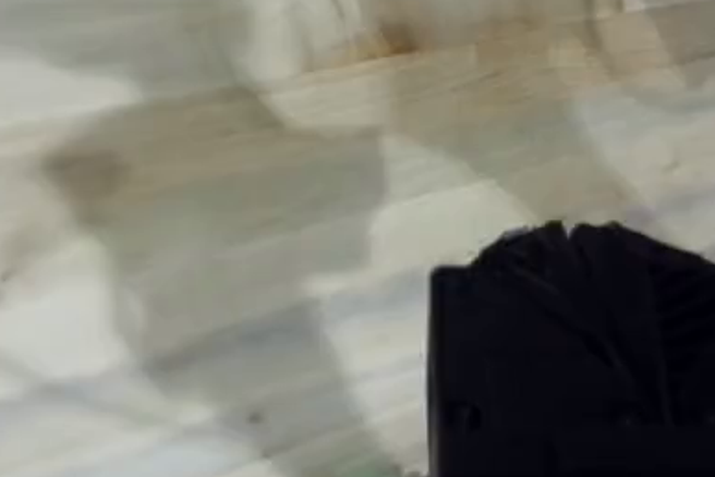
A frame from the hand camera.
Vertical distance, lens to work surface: 0.39 metres
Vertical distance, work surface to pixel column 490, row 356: 0.30 metres
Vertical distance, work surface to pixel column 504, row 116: 0.00 metres
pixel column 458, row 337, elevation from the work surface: 0.29 metres
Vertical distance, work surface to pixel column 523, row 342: 0.30 metres
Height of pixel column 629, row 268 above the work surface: 0.28 metres
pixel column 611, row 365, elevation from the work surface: 0.31 metres
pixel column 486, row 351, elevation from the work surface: 0.30 metres
